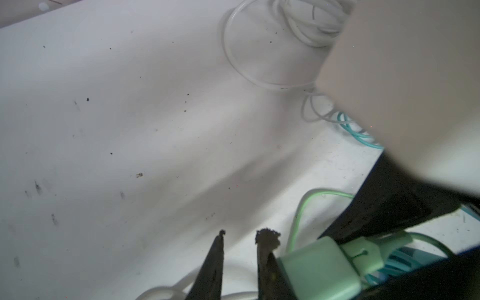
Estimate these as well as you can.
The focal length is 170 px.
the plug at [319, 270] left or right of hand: right
